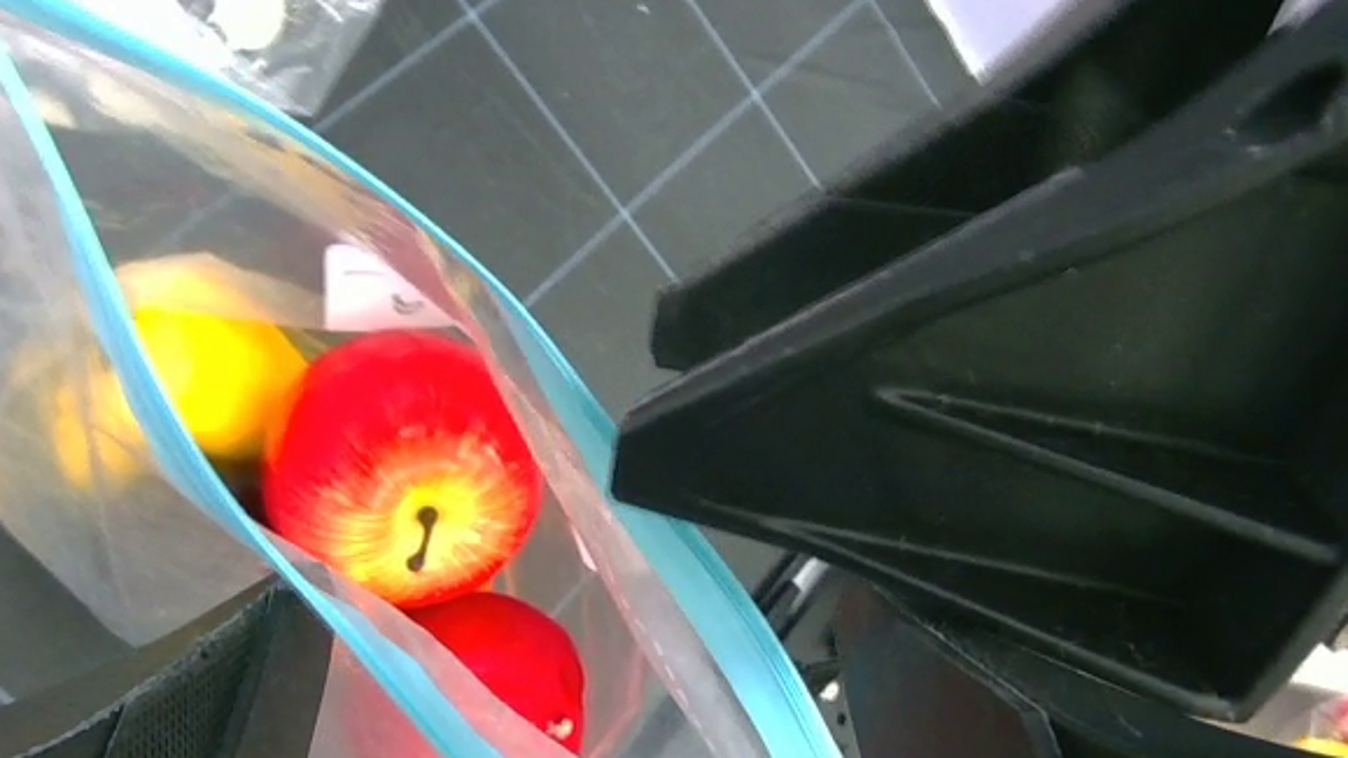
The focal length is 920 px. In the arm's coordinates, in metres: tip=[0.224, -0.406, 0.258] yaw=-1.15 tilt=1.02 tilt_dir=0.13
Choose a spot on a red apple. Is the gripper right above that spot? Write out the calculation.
Red apple: at (404, 469)
Where the gripper would land: (414, 571)
Offset right in the picture ≈ -0.006 m
Offset up in the picture ≈ 0.027 m
Picture right, in the arm's axes = (cos(yaw), sin(yaw)) = (cos(-1.15), sin(-1.15)) = (0.408, -0.913)
Picture up, in the arm's axes = (-sin(yaw), cos(yaw)) = (0.913, 0.408)
Move = offset right × picture right + offset up × picture up = -0.006 × (0.408, -0.913) + 0.027 × (0.913, 0.408) = (0.022, 0.016) m
New position = tip + move = (0.224, -0.406) + (0.022, 0.016) = (0.246, -0.390) m
Length of the move = √(0.022² + 0.016²) = 0.027 m
Lined up (within 0.02 m)? 0.027 ≥ 0.02, so no
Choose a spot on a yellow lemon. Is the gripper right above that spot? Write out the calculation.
Yellow lemon: at (206, 376)
Where the gripper would land: (414, 571)
Offset right in the picture ≈ -0.052 m
Offset up in the picture ≈ 0.060 m
Picture right, in the arm's axes = (cos(yaw), sin(yaw)) = (cos(-1.15), sin(-1.15)) = (0.408, -0.913)
Picture up, in the arm's axes = (-sin(yaw), cos(yaw)) = (0.913, 0.408)
Move = offset right × picture right + offset up × picture up = -0.052 × (0.408, -0.913) + 0.060 × (0.913, 0.408) = (0.034, 0.072) m
New position = tip + move = (0.224, -0.406) + (0.034, 0.072) = (0.258, -0.334) m
Length of the move = √(0.034² + 0.072²) = 0.080 m
Lined up (within 0.02 m)? 0.080 ≥ 0.02, so no
